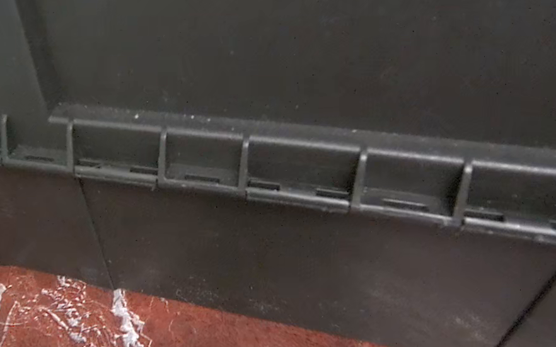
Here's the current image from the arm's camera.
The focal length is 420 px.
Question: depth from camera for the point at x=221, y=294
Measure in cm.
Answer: 19.3 cm

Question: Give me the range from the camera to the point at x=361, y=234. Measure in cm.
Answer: 14.8 cm

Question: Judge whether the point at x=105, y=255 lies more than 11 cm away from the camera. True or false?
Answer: true

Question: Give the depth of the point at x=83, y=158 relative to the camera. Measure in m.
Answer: 0.132 m

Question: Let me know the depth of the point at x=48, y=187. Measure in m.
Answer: 0.151 m

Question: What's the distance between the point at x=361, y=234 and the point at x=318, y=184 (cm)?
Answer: 2.7 cm

